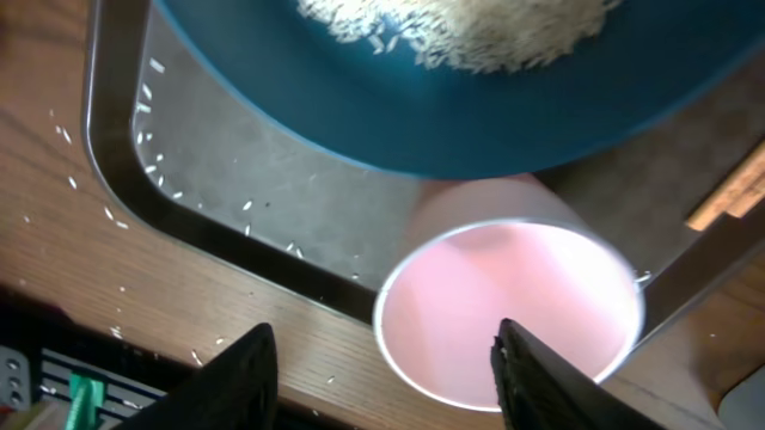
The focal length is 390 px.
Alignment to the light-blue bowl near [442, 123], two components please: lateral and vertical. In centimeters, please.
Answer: Right by 2 cm, then up by 4 cm
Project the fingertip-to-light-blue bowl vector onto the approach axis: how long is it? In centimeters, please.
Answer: 8 cm
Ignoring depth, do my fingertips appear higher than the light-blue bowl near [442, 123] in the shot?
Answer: No
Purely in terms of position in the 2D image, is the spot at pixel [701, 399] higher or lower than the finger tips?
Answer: Lower
